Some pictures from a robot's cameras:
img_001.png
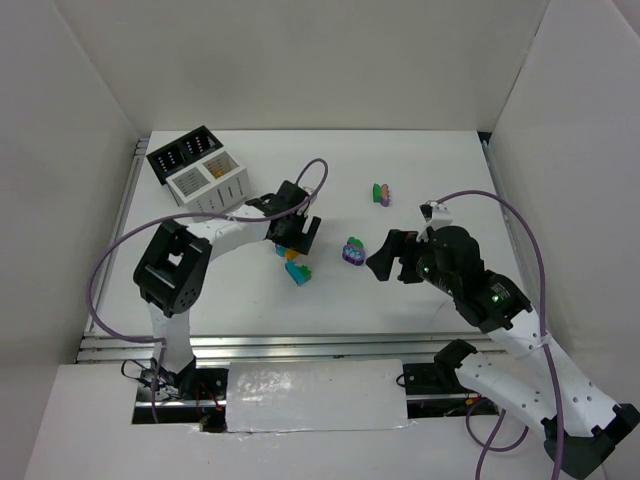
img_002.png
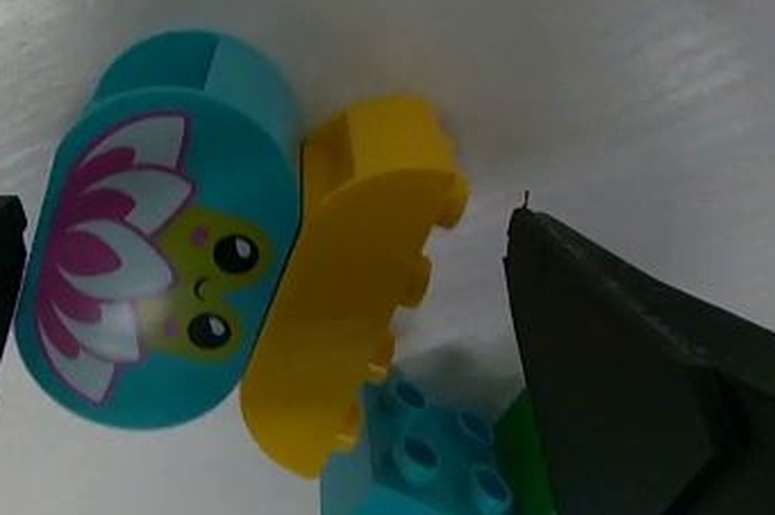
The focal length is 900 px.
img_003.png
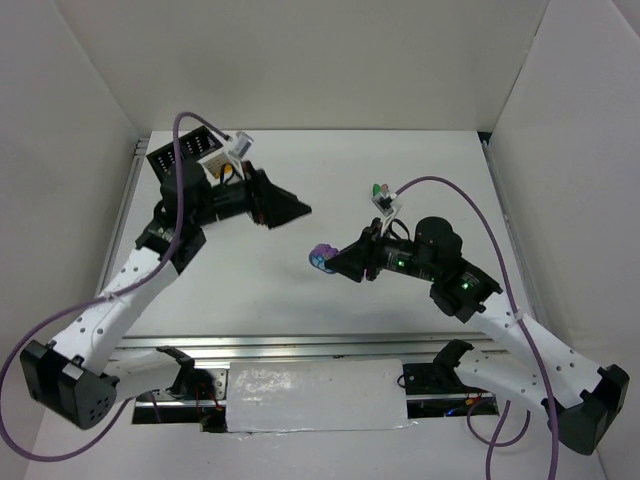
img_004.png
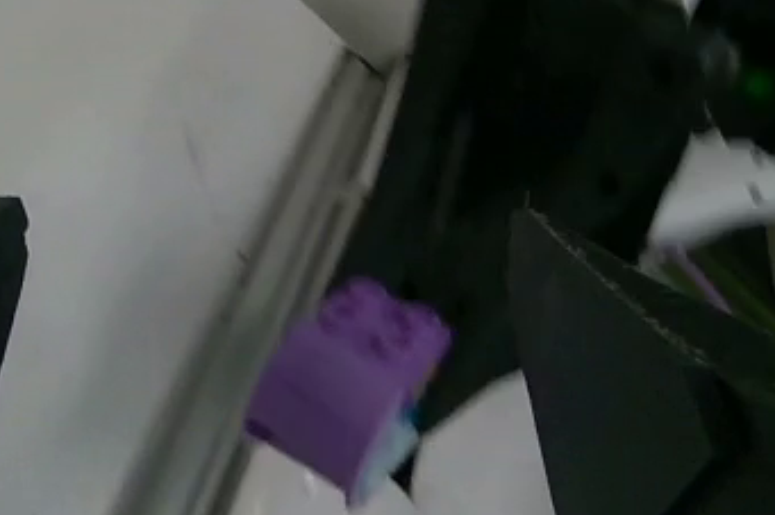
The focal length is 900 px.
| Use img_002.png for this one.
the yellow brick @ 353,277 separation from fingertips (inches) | 0.7 |
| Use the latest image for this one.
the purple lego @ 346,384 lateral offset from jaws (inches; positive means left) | -0.7 |
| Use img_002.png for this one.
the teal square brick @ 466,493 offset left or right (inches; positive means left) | -1.5 |
